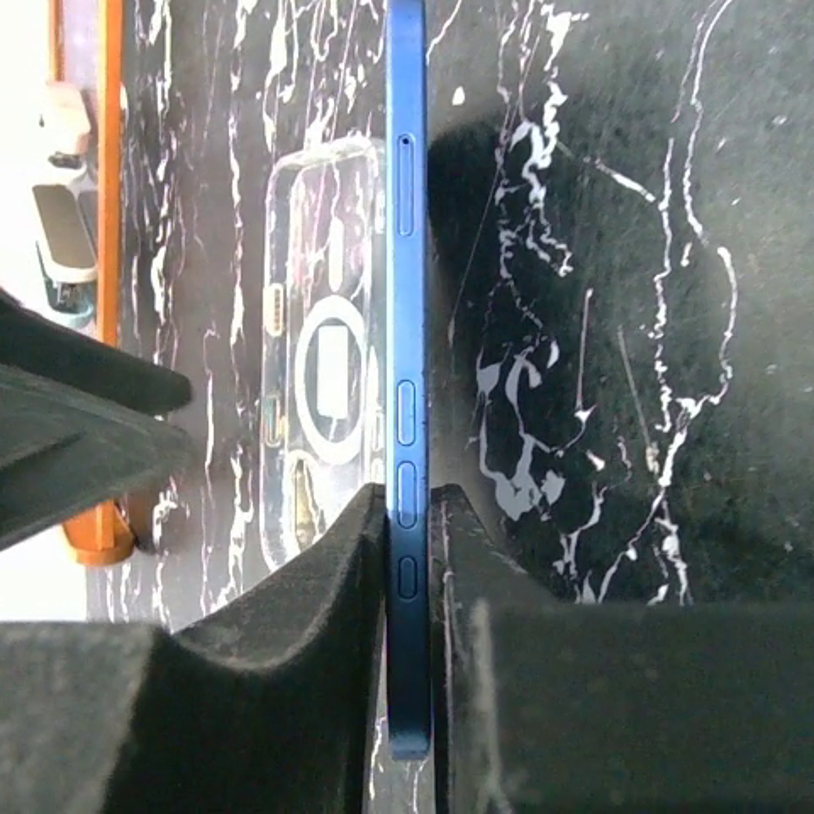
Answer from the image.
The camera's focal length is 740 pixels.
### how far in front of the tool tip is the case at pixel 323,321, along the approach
About 107 mm.

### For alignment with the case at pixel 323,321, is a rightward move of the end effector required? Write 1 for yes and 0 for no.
0

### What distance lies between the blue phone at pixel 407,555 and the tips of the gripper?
About 23 mm.

